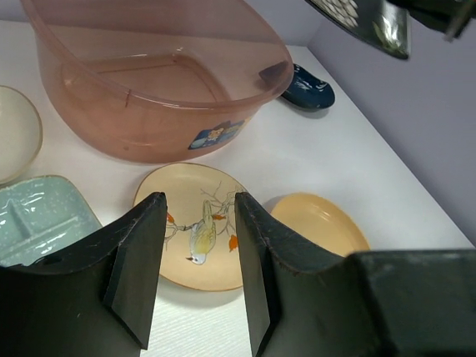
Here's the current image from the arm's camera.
Prompt: What advance is still needed to bring the fingertips level with the floral round plate at pixel <201, 253>?
a. 10 cm
b. 6 cm
c. 30 cm
d. 18 cm
Response: a

Prompt: Project the fingertip-to-mint-green plate at pixel <30, 218> vector onto the approach axis: how long is it?
a. 11 cm
b. 5 cm
Response: a

Prompt: The mint-green plate at pixel <30, 218> right of the gripper?
a. No
b. Yes
Response: a

